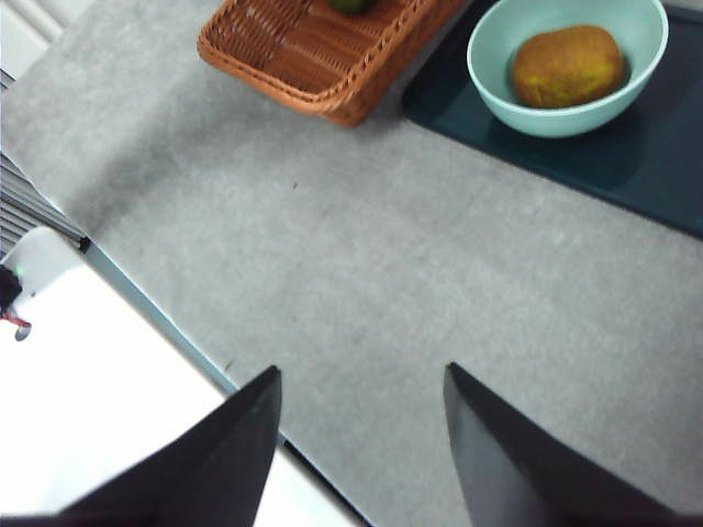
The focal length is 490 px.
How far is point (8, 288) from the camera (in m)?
0.469
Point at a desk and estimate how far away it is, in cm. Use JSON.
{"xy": [439, 276], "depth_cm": 34.4}
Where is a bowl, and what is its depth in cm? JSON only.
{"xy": [571, 120], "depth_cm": 30.5}
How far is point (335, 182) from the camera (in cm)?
40.9
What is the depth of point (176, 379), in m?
0.384
